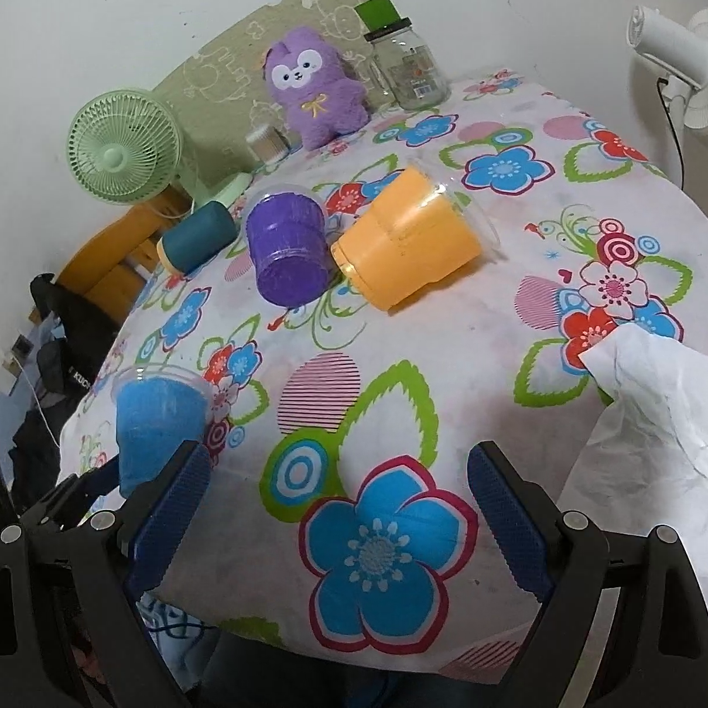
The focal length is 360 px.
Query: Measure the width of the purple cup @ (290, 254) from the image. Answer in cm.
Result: Roughly 5.8 centimeters
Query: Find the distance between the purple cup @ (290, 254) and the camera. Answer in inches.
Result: Roughly 9.5 inches
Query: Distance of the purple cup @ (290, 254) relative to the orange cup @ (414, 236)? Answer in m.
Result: Roughly 0.096 meters
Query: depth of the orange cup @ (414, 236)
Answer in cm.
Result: Roughly 18.0 centimeters
